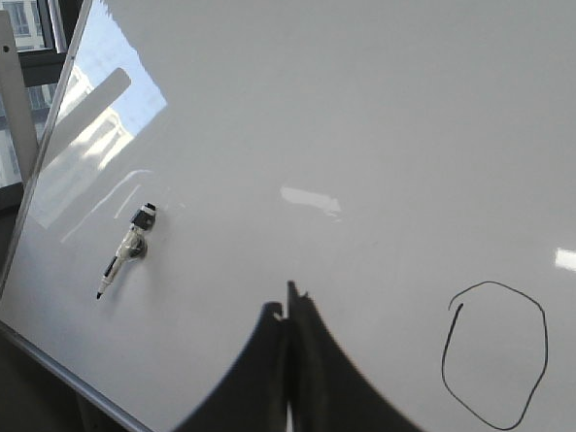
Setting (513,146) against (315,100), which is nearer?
(513,146)

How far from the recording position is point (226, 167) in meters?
0.600

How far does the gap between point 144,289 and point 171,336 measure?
3.08 inches

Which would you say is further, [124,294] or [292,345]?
[124,294]

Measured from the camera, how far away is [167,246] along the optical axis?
0.631 metres

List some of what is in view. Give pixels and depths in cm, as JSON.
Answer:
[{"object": "upright post", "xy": [14, 92], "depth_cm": 78.1}, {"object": "board", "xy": [362, 112], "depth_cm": 51.2}]

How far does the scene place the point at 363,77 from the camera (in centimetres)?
51.7

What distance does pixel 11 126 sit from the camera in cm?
78.8

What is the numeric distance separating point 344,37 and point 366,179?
16.6cm

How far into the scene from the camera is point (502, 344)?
414mm

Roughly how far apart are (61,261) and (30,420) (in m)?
0.575

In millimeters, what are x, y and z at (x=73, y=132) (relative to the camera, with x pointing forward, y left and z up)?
(775, 349, 136)

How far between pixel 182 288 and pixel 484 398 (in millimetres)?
362

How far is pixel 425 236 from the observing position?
46.1cm

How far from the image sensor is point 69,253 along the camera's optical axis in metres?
0.732

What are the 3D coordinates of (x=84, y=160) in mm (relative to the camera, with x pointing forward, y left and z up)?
(750, 319, 87)

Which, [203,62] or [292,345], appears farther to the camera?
[203,62]

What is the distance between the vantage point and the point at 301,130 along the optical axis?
549mm
